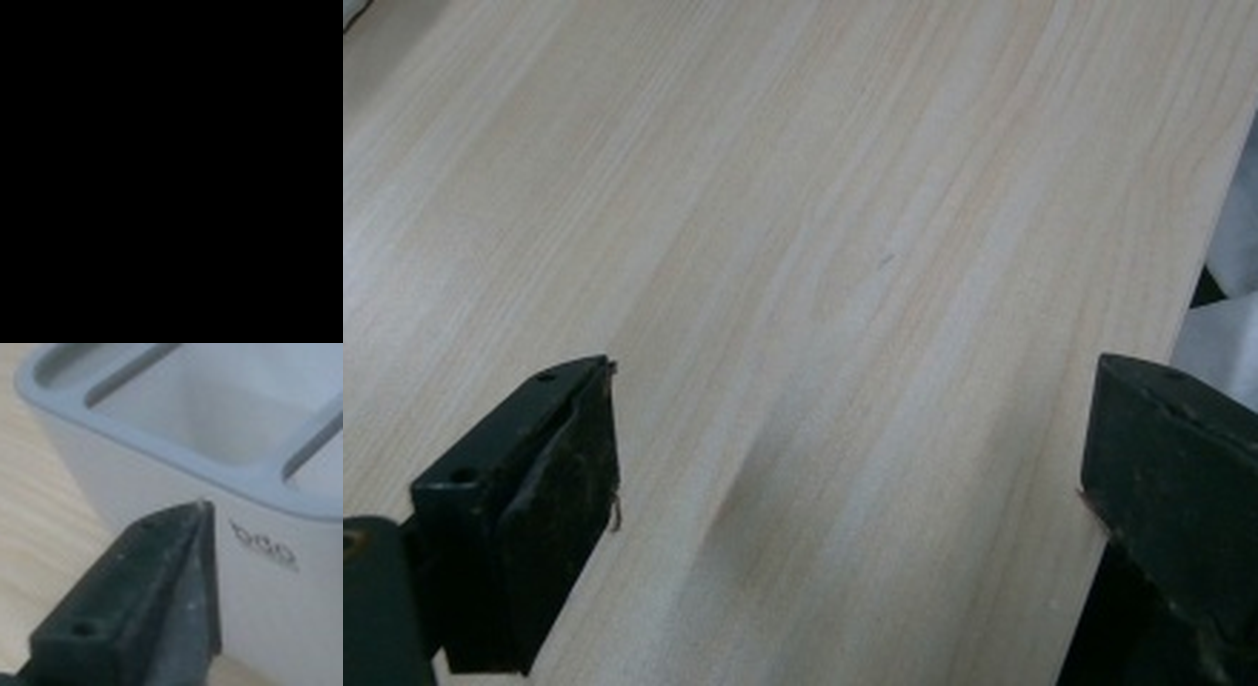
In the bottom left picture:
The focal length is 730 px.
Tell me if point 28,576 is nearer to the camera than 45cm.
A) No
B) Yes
B
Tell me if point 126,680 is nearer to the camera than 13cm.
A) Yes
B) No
A
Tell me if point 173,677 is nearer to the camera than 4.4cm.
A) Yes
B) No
B
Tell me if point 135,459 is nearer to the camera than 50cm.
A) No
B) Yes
B
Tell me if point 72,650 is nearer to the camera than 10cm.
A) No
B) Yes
B
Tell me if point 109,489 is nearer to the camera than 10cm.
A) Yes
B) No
B
